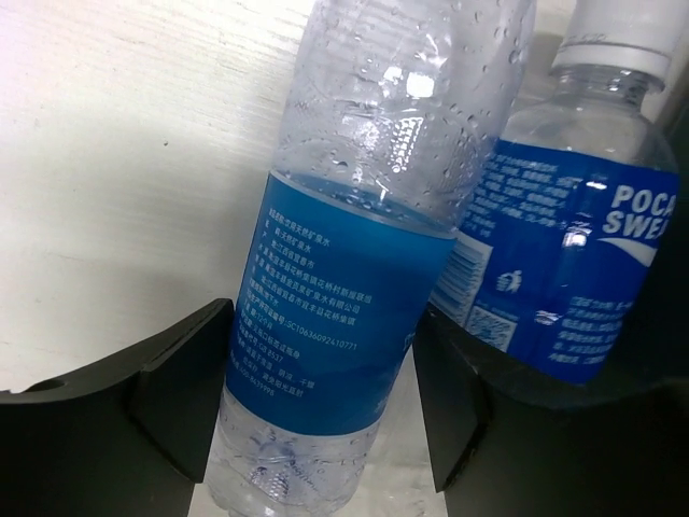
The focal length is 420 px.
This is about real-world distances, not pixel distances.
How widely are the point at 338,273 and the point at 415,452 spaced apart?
5.73 inches

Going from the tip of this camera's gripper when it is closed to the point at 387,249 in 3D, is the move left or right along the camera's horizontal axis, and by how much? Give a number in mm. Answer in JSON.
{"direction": "right", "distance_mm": 18}

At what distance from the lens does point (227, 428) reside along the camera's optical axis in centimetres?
13.0

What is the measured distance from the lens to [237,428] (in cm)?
12.8

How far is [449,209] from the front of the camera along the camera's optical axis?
0.379 feet

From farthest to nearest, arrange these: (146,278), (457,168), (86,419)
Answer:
(146,278) → (457,168) → (86,419)

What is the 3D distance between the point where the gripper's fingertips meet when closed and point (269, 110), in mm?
73

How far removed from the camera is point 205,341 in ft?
0.379

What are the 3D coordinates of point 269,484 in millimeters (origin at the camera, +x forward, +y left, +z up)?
(130, 21, -68)

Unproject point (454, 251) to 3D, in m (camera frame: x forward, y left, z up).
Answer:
(0.141, -0.040, 0.004)

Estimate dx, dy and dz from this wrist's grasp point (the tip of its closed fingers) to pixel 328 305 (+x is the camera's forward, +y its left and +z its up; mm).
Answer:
(-40, -3, 6)

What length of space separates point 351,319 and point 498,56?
0.078 m

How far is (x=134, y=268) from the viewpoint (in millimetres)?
164

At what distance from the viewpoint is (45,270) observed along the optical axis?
16.0 centimetres

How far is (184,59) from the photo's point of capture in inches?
5.60

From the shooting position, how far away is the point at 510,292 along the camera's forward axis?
0.129 meters

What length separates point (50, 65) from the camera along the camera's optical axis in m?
0.138

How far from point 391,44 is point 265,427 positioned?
10.9 cm

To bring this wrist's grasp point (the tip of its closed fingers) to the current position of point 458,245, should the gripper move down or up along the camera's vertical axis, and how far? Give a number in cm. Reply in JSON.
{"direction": "up", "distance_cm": 2.3}

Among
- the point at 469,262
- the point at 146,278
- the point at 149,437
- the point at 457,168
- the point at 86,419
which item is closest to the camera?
the point at 86,419

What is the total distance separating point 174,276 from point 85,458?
11.1 centimetres

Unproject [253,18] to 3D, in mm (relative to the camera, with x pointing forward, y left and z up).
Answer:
(141, 28, 82)

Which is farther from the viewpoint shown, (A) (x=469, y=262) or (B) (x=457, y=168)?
(A) (x=469, y=262)

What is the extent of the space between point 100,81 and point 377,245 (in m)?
0.113

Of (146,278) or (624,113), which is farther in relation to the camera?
(146,278)

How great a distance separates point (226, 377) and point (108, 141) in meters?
0.093

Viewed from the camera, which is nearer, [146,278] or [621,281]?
[621,281]
